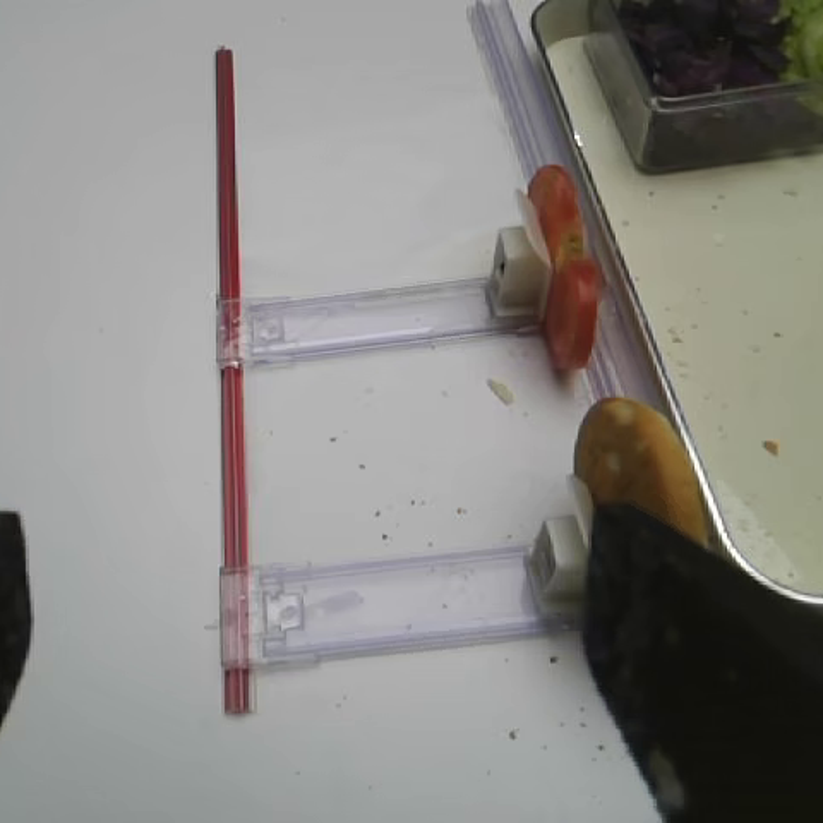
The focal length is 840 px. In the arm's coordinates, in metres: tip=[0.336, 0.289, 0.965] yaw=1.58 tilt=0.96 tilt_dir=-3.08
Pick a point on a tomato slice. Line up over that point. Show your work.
Tomato slice: at (576, 283)
Going straight down, the gripper lands at: (343, 780)
Offset right in the image ≈ 0.100 m
Offset up in the image ≈ 0.170 m
Image right, in the arm's axes = (cos(yaw), sin(yaw)) = (cos(1.58), sin(1.58)) = (-0.009, 1.000)
Image up, in the arm's axes = (-sin(yaw), cos(yaw)) = (-1.000, -0.009)
Move = offset right × image right + offset up × image up = 0.100 × (-0.009, 1.000) + 0.170 × (-1.000, -0.009) = (-0.171, 0.098) m
New position = tip + move = (0.336, 0.289) + (-0.171, 0.098) = (0.165, 0.387) m
Distance to move = √((-0.171)² + 0.098²) = 0.197 m
Lined up before the move (within 0.02 m)? 0.197 ≥ 0.02, so no
